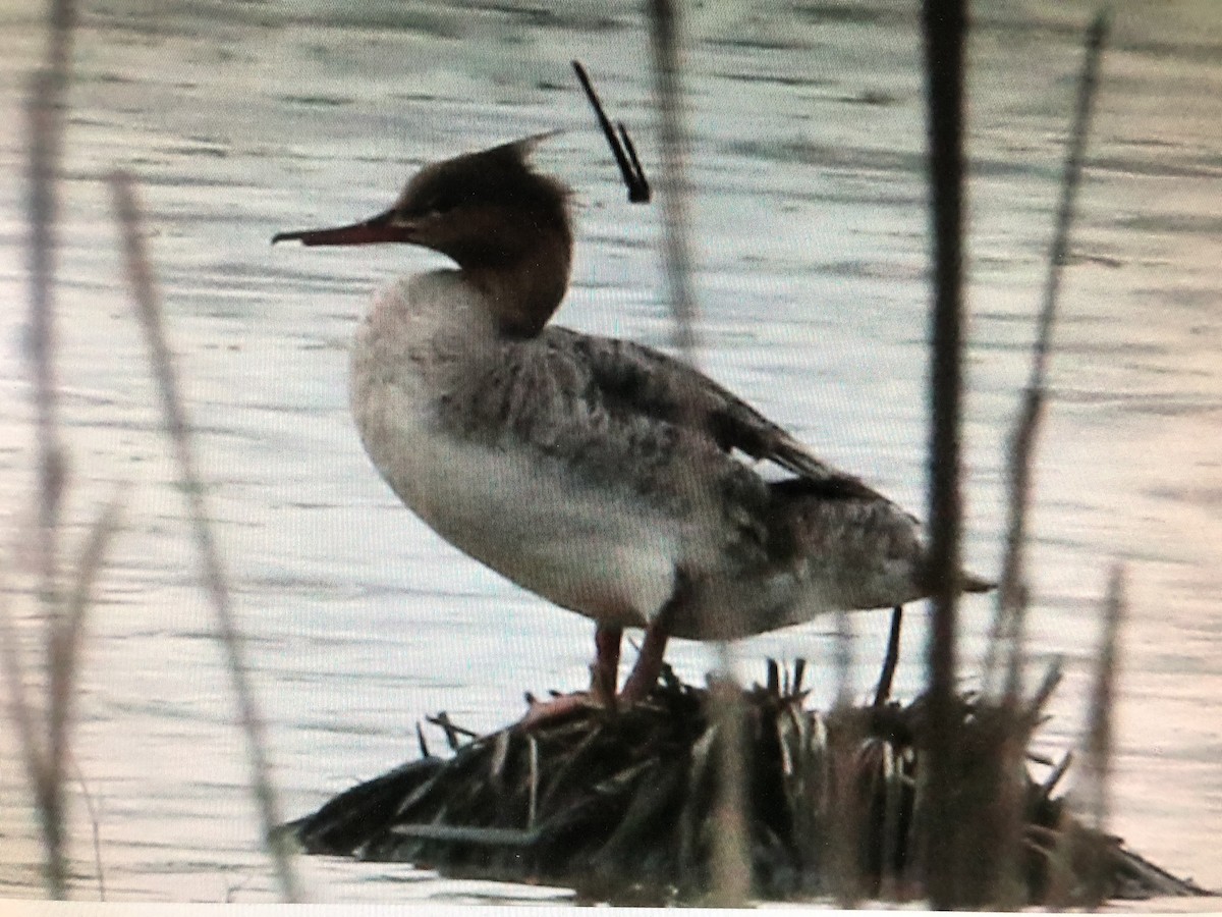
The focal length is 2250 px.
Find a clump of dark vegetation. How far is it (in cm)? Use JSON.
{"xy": [665, 802], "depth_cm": 108.6}
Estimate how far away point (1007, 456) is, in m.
1.10
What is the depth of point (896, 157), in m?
1.11
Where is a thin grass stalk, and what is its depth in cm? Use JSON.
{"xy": [1020, 478], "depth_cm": 110.0}
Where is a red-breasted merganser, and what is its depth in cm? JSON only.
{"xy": [595, 441], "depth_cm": 109.5}
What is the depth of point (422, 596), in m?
1.09
